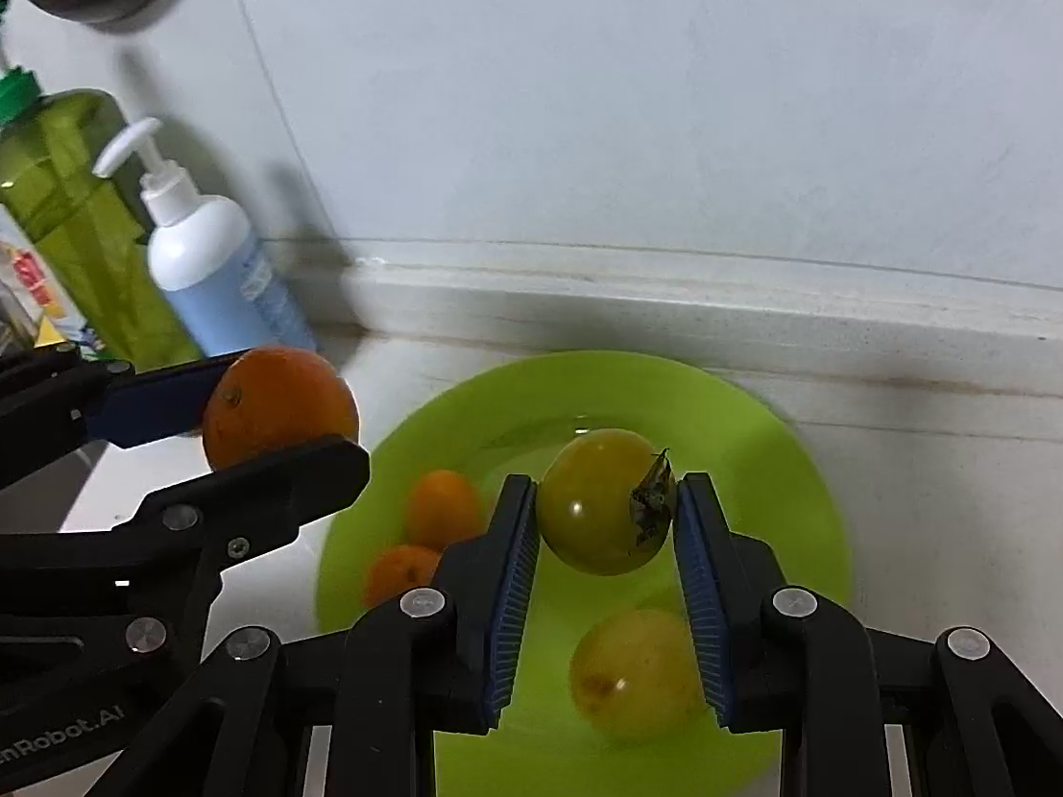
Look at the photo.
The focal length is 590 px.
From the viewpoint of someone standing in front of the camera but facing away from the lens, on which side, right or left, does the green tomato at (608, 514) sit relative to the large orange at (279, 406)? right
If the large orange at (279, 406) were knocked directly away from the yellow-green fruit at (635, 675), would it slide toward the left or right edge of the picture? left
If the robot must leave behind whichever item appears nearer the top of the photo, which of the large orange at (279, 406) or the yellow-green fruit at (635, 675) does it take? the yellow-green fruit
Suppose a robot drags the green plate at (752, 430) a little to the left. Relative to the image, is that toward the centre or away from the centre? toward the centre
